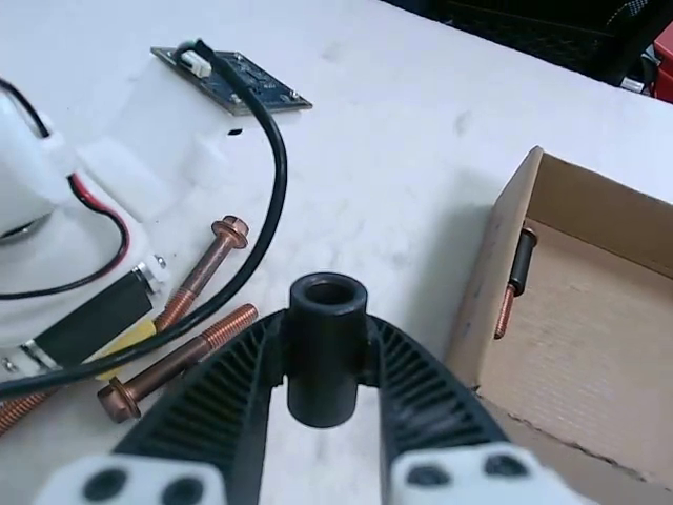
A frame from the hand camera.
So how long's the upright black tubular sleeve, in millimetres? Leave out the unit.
42
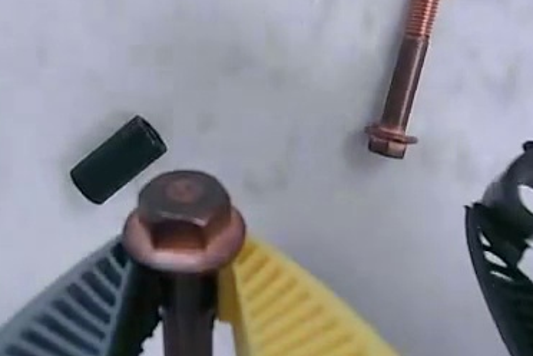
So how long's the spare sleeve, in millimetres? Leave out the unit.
38
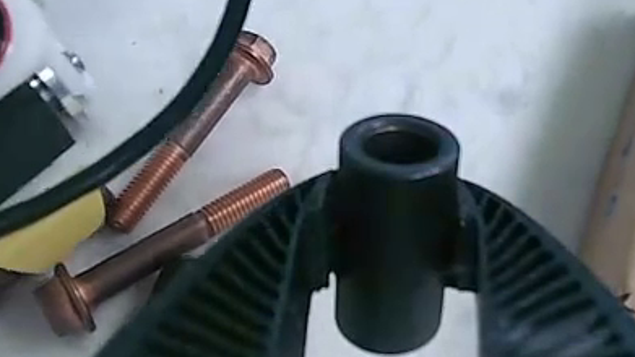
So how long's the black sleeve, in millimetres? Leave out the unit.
43
